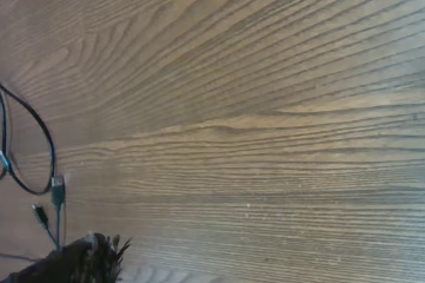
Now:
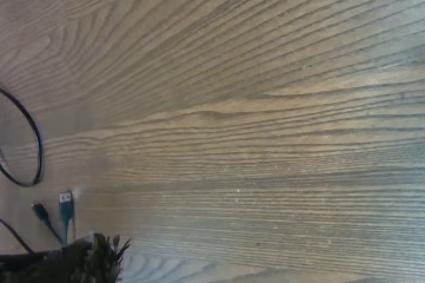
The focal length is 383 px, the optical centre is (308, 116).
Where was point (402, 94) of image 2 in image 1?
[414, 115]
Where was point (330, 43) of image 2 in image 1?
[344, 62]
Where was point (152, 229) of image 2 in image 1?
[161, 241]
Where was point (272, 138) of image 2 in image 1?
[284, 154]
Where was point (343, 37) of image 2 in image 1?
[357, 57]
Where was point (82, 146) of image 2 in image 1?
[95, 157]
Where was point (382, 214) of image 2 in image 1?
[392, 233]
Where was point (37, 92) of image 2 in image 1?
[52, 102]
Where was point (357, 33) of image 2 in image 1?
[371, 54]
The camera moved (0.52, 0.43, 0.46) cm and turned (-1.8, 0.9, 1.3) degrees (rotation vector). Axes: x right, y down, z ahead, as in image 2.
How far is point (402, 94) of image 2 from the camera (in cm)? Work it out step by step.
Match in image 1: (414, 115)
Lens distortion: small
Corrected for the turn = (414, 115) rotated by (1.8, -0.9, -1.3) degrees = (407, 101)
Shift in y = 101 − 94 = 7 px, too small to triangulate
Depth by eye ≈ 26.4 cm
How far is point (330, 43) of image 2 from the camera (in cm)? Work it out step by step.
Match in image 1: (344, 62)
Lens distortion: small
Corrected for the turn = (344, 62) rotated by (1.8, -0.9, -1.3) degrees = (337, 49)
Shift in x = 337 − 330 = 7 px, too small to triangulate
Depth by eye ≈ 28.1 cm
